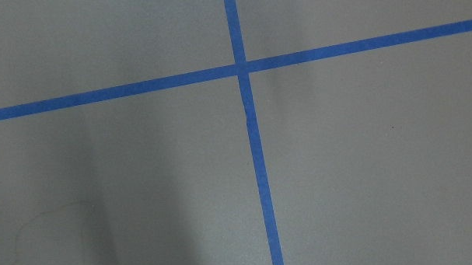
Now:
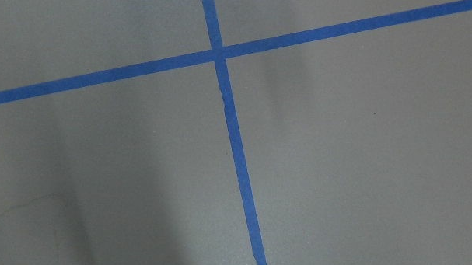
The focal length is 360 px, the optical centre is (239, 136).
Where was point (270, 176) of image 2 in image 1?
[289, 186]
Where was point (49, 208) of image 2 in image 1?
[77, 214]
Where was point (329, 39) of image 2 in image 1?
[348, 55]
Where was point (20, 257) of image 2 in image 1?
[48, 261]
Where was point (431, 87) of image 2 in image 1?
[447, 102]
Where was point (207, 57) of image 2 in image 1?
[231, 71]
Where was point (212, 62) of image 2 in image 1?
[236, 76]
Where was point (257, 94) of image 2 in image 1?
[278, 107]
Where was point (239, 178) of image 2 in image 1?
[259, 188]
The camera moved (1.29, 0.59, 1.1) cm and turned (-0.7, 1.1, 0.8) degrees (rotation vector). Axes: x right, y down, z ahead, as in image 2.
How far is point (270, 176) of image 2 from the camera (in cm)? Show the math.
Match in image 1: (289, 186)
Lens distortion: small
Corrected for the turn = (289, 186) rotated by (0.7, -1.1, -0.8) degrees = (283, 181)
Shift in x = 283 - 270 = 13 px
Pixels from centre = 283 - 239 = 44 px
Depth = (focal length * move right - pixels from centre * move ahead) / shift = (360 * 1.29 - 44 * 1.1) / 13 = (464.4 - 48.4) / 13 = 416 / 13 = 32.0 cm
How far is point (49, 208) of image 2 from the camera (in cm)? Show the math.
Match in image 1: (77, 214)
Lens distortion: small
Corrected for the turn = (77, 214) rotated by (0.7, -1.1, -0.8) degrees = (70, 212)
Shift in x = 70 - 49 = 21 px
Pixels from centre = 70 - 239 = -169 px
Depth = (focal length * move right - pixels from centre * move ahead) / shift = (360 * 1.29 - (-169) * 1.1) / 21 = (464.4 - (-185.9)) / 21 = 650.3 / 21 = 31.0 cm
